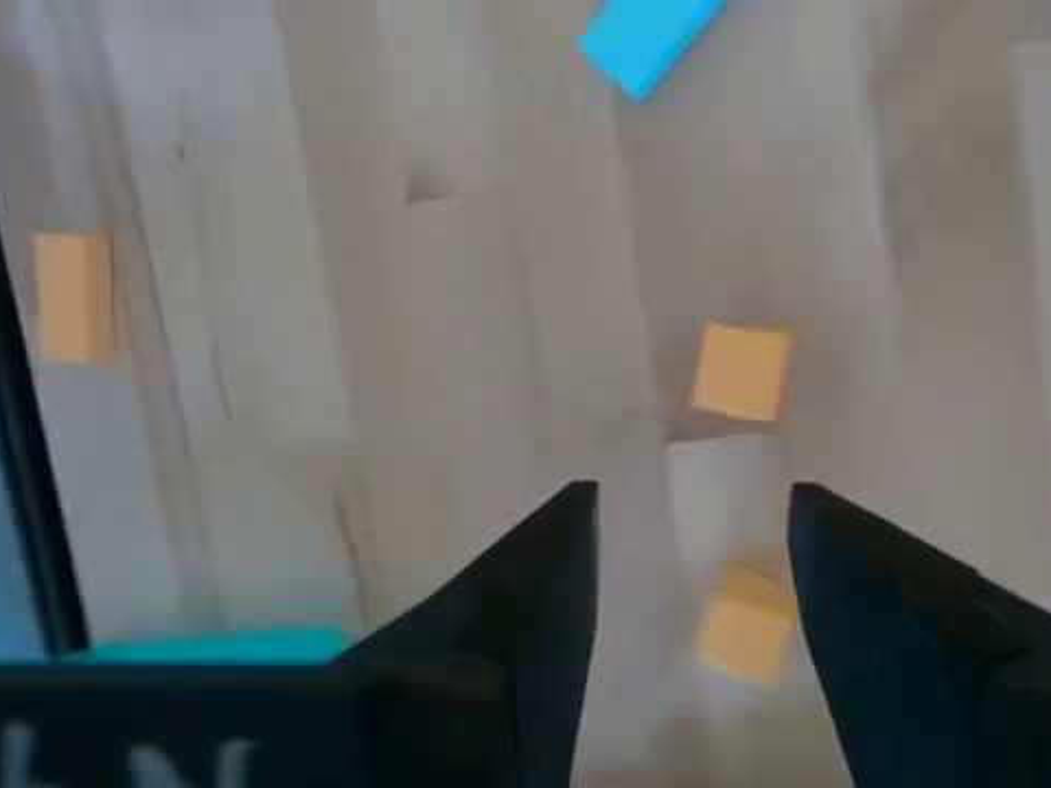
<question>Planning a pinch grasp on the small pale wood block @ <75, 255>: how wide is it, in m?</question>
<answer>~0.04 m</answer>
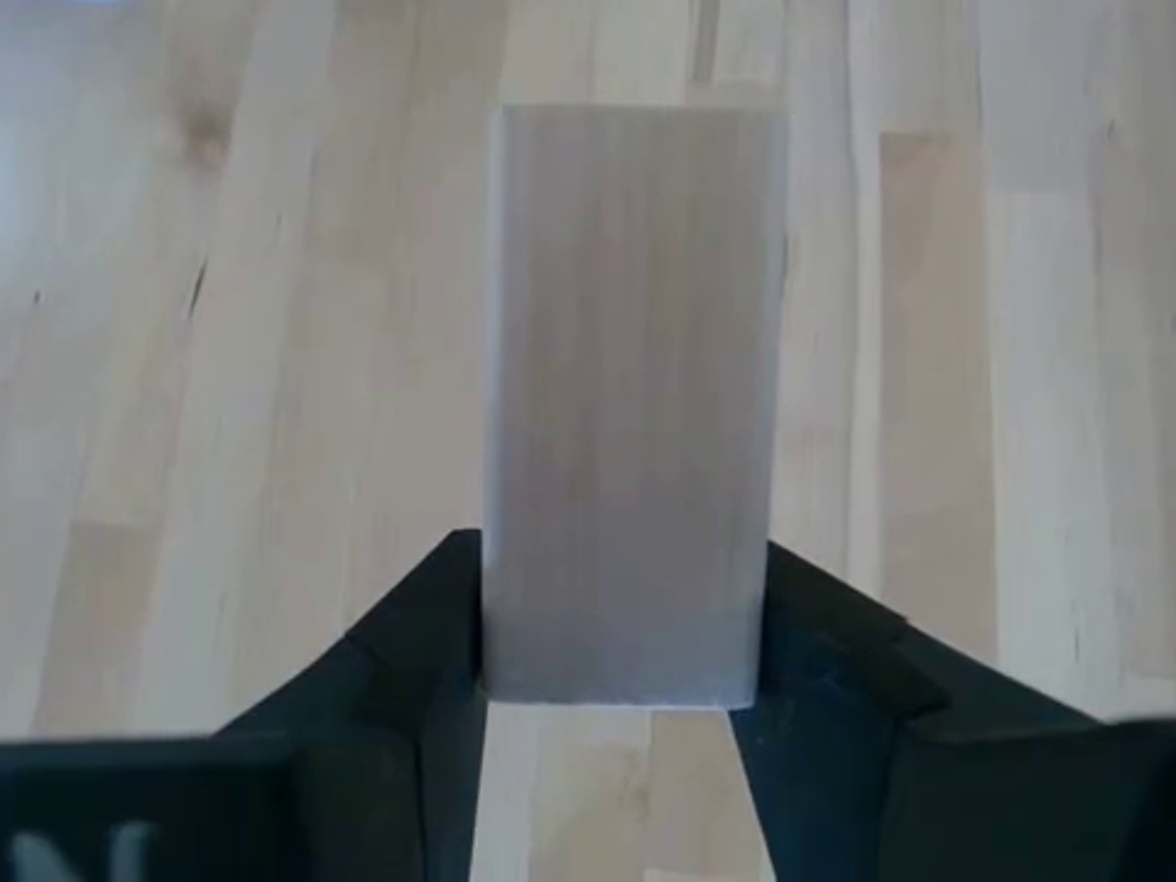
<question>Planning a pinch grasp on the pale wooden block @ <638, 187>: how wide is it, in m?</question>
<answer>~0.03 m</answer>
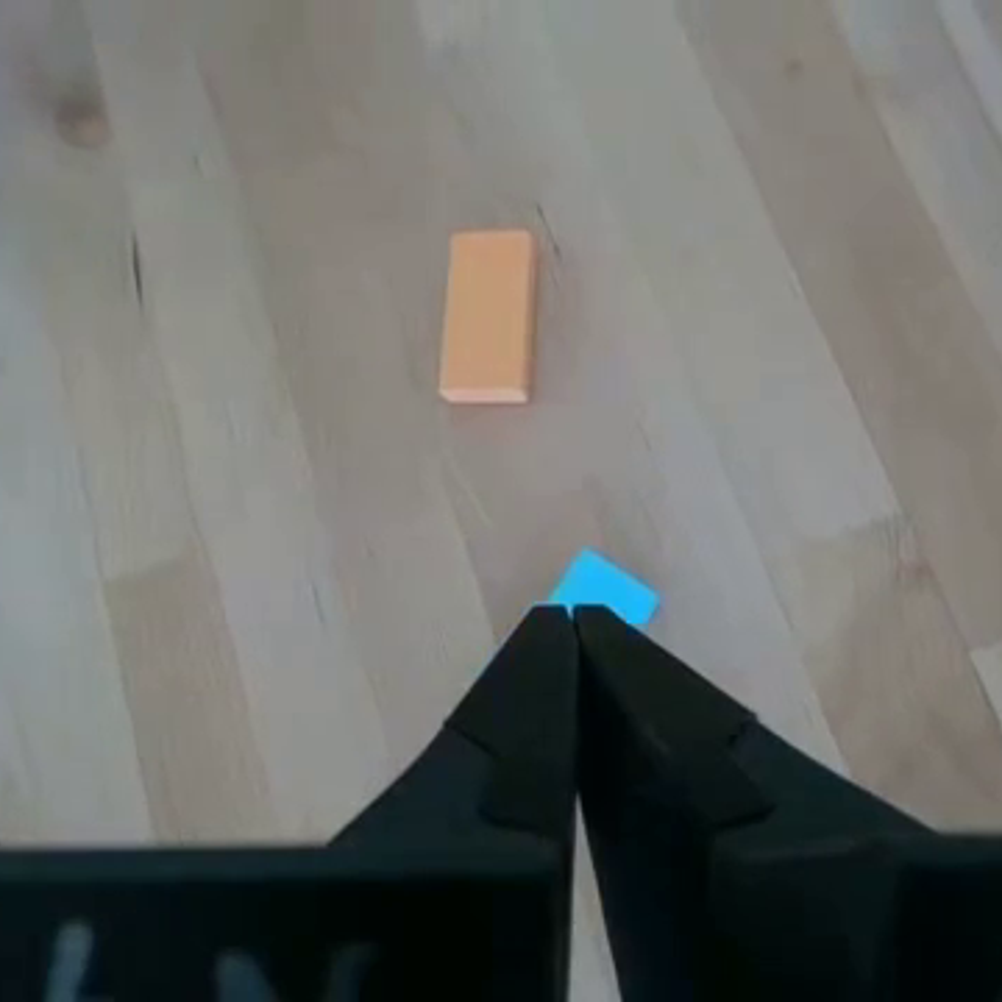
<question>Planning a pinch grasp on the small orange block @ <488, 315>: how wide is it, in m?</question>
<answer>~0.03 m</answer>
